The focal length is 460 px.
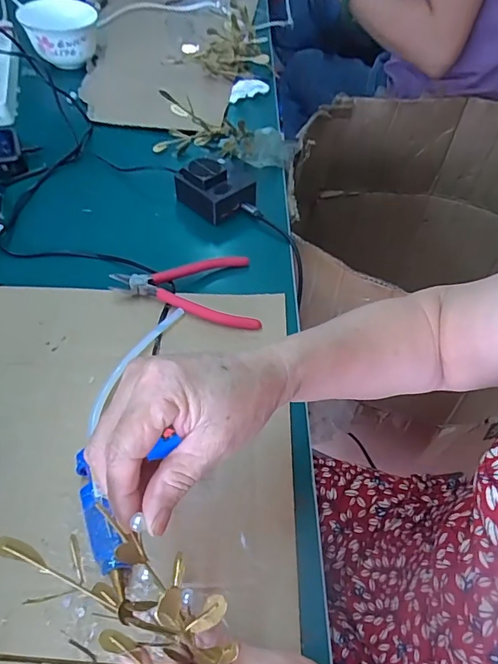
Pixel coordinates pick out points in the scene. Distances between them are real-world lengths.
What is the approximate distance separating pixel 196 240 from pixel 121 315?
0.571 feet

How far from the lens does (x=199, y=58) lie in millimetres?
884

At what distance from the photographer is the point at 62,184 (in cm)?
65.6

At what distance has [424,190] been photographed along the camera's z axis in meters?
1.059

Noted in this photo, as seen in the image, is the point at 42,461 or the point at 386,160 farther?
the point at 386,160

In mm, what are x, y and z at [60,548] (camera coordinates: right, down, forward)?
(-143, 166, 329)

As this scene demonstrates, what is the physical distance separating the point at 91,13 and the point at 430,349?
0.877m

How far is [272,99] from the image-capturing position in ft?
2.792

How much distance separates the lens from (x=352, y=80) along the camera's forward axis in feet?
3.940

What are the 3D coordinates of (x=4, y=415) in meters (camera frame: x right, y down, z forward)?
(-0.218, 0.080, 0.415)

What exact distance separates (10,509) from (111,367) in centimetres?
15.1

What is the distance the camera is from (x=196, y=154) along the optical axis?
728 millimetres

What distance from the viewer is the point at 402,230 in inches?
44.13

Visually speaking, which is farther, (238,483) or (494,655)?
(238,483)

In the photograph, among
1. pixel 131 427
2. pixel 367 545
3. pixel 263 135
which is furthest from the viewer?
pixel 263 135

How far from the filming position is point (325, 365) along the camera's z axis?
0.943 ft

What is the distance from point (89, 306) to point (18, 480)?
0.191 meters

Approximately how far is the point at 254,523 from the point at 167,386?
183mm

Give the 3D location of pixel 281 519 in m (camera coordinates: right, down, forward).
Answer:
(0.026, 0.153, 0.344)

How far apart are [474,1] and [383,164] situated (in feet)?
0.894

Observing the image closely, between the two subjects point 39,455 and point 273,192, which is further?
point 273,192

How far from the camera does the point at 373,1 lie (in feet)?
3.093

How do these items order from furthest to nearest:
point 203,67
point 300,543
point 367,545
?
point 203,67, point 367,545, point 300,543
